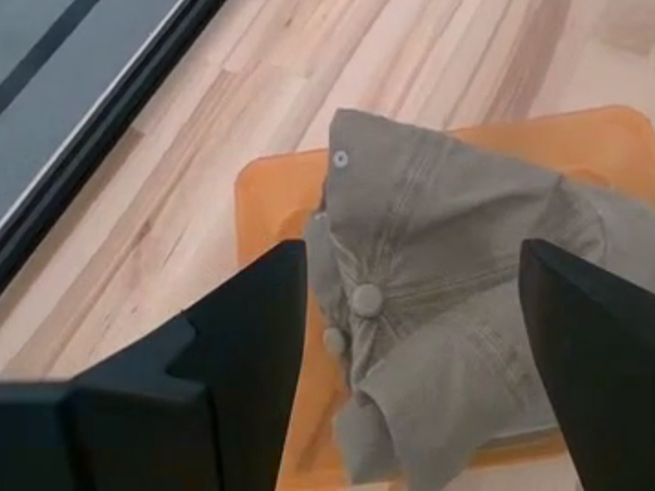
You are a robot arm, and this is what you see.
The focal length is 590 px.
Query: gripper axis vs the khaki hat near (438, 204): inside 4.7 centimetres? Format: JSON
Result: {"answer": false}
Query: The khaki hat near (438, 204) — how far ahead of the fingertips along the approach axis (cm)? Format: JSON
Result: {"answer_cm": 16.1}
